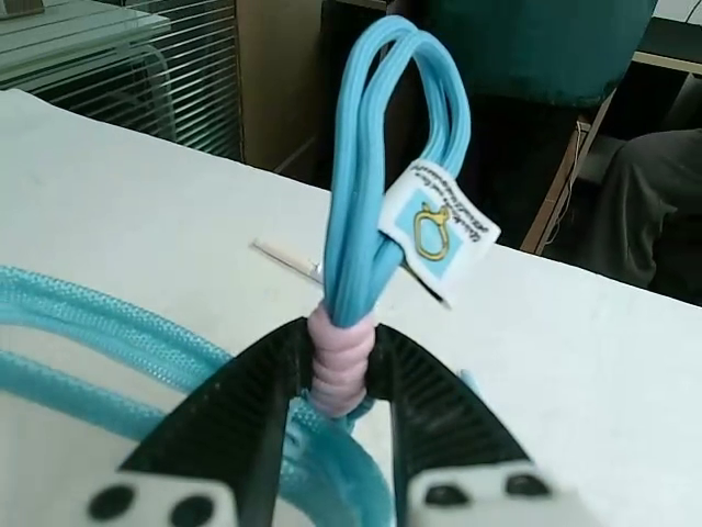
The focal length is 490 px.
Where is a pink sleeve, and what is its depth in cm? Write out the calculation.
Position in the image: (338, 368)
Edges: (312, 357), (367, 366)
Size in the image = √((367 − 312)² + (366 − 357)²) = 56 px
True size ≈ 1.5 cm
Distance = focal length × true size / size in the image = 490 × 1.5 / 56 = 13.1 cm
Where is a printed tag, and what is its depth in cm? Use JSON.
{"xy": [439, 225], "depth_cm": 13.8}
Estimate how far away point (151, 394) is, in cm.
31.1
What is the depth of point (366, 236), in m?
0.12
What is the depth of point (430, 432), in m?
0.10
